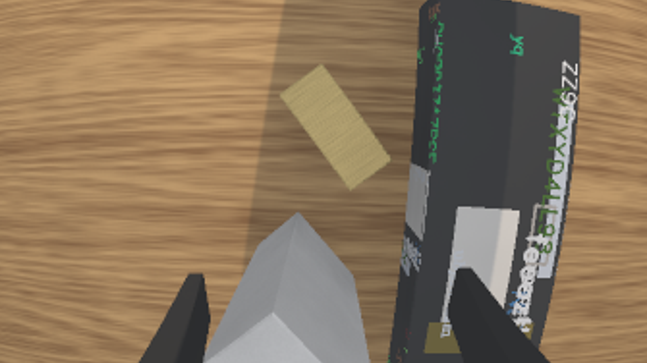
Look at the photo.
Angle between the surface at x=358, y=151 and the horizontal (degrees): 0
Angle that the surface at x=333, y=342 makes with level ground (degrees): 90
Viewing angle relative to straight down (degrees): 8
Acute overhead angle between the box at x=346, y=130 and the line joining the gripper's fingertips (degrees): 54
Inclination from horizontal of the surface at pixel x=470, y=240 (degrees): 0
